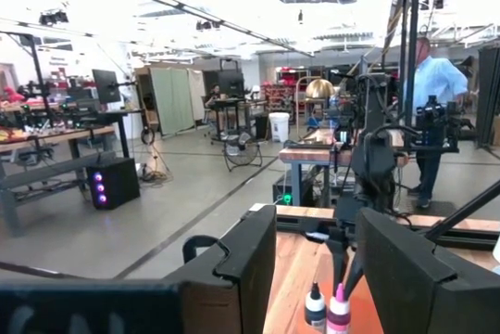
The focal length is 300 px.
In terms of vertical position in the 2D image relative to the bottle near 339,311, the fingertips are further up.
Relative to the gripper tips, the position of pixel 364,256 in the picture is lower.
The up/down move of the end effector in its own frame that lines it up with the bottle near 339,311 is 0.27 m down.
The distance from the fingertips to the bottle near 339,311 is 0.36 m.
